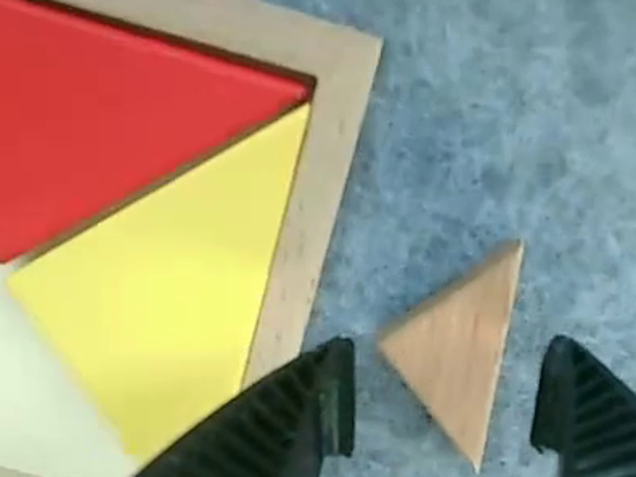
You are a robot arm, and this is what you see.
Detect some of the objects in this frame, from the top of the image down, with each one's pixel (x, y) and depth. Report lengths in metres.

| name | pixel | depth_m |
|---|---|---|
| yellow triangle block | [154, 307] | 0.139 |
| wooden triangle block | [448, 350] | 0.141 |

